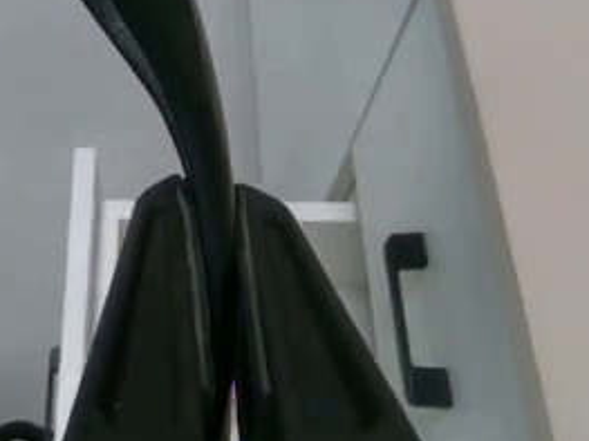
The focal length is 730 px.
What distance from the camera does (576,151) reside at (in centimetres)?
34.7

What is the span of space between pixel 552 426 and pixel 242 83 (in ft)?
3.462

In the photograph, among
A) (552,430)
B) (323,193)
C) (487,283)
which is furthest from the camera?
(323,193)

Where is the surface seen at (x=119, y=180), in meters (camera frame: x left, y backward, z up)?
(0.287, -1.175, 0.068)

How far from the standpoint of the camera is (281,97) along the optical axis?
94.0 cm

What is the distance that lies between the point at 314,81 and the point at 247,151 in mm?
481

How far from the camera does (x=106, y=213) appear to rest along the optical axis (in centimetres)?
59.8

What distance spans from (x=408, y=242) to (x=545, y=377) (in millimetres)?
173

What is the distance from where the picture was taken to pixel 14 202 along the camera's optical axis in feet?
3.739

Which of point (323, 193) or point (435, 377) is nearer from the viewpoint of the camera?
point (435, 377)

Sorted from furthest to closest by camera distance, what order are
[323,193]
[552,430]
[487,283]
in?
1. [323,193]
2. [487,283]
3. [552,430]

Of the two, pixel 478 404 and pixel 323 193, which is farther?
pixel 323 193

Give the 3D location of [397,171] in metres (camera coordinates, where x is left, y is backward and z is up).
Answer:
(-0.066, -0.511, 0.034)

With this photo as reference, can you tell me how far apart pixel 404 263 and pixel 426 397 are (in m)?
0.081

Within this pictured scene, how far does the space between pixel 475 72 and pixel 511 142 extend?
0.125 ft

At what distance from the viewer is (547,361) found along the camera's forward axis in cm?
29.8

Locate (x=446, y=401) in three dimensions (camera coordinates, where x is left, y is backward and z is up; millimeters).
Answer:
(-80, -419, -98)

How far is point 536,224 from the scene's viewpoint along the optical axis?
0.325 m

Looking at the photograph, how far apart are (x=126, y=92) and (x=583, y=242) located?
1.041 m

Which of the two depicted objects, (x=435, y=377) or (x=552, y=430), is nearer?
(x=552, y=430)

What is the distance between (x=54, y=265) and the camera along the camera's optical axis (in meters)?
1.100

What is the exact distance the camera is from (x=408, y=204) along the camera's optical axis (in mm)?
486

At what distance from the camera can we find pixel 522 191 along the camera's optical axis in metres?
0.331
